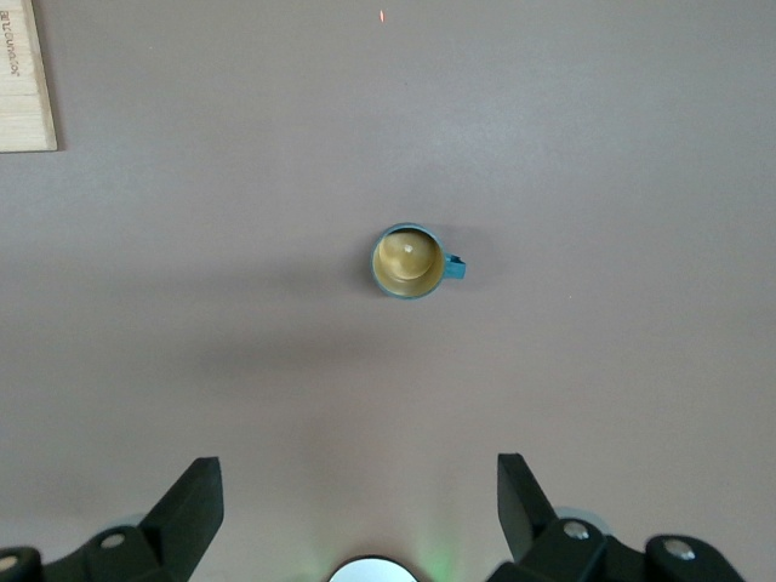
Judging by the image, how wide do you think the cup at pixel x=410, y=261 is? [cm]
=> roughly 9.3 centimetres
